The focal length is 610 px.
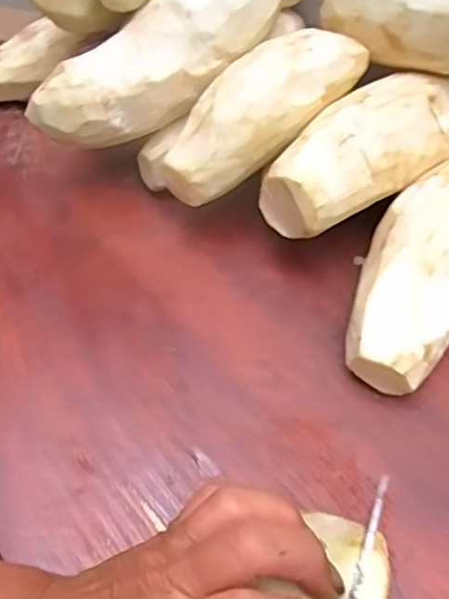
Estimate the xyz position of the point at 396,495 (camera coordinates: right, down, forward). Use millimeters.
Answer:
(90, 102, 334)

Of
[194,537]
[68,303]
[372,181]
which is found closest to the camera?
[194,537]

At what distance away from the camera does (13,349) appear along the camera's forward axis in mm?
390

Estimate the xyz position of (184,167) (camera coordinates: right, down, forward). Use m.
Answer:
(-0.025, -0.082, 0.372)

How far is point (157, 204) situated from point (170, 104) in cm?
7.5

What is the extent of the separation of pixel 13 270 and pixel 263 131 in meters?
0.198

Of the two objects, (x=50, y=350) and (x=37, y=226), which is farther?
(x=37, y=226)

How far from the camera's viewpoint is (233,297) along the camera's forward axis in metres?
0.401

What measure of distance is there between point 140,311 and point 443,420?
19.3 centimetres

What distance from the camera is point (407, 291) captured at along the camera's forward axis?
334 mm

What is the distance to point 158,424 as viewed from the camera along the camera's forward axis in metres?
0.362

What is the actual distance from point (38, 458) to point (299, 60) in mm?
280

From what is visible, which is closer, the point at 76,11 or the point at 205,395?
the point at 205,395

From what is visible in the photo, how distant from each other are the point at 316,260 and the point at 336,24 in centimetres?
16.0

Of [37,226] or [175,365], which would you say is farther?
[37,226]

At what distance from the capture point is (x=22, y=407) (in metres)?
0.368

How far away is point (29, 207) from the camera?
1.469 ft

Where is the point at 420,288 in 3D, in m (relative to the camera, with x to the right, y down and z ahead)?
(0.105, -0.006, 0.334)

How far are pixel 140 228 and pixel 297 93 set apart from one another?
0.145 m

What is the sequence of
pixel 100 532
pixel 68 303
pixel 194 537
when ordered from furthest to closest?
pixel 68 303 > pixel 100 532 > pixel 194 537

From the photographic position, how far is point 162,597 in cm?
24.3

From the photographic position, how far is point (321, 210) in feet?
1.143

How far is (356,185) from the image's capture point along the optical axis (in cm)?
35.6
